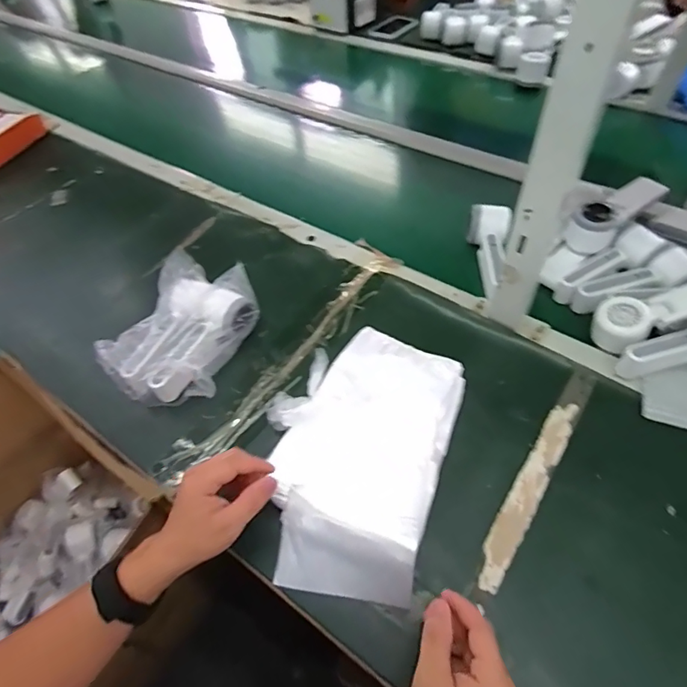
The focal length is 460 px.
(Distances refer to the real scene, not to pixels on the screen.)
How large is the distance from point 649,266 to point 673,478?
283 mm

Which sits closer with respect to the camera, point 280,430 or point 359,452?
point 359,452

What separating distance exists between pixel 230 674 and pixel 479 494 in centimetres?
44.9

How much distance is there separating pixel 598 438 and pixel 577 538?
0.370ft

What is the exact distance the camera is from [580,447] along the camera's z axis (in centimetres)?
50.3

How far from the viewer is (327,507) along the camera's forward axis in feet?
1.475

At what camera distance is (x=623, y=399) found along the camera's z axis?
1.755 ft

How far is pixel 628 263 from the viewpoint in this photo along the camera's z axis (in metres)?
0.621

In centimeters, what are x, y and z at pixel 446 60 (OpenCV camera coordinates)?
(25.8, -70.8, 115.8)

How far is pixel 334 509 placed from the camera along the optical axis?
447mm

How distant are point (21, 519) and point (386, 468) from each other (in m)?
0.865

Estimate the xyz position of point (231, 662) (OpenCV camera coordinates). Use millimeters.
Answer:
(-158, 449, 651)

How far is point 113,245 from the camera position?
0.810 m

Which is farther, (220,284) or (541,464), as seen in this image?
(220,284)

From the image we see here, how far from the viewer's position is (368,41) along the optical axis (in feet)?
4.147

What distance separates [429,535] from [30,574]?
76.4cm

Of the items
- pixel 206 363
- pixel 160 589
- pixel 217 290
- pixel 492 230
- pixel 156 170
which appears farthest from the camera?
pixel 156 170

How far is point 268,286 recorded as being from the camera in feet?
2.224

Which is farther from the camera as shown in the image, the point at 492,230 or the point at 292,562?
the point at 492,230

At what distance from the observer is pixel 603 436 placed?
20.06 inches

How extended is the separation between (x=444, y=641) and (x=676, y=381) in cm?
41.5

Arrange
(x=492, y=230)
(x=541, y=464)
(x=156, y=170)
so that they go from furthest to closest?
(x=156, y=170) → (x=492, y=230) → (x=541, y=464)

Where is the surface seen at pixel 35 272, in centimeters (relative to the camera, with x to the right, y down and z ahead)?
(-52.5, -12.2, 79.0)
